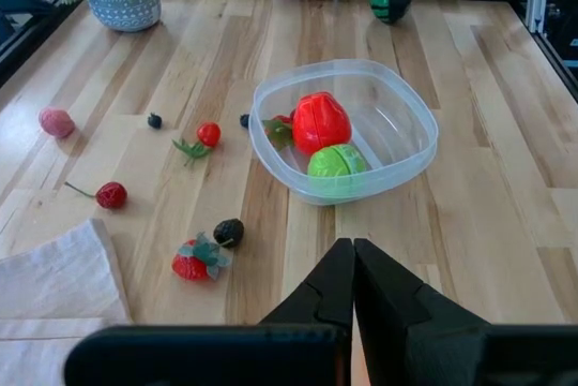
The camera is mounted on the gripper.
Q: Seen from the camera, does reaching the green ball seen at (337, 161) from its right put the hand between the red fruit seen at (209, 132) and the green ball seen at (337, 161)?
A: no
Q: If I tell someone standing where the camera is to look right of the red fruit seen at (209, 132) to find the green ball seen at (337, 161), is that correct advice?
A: yes
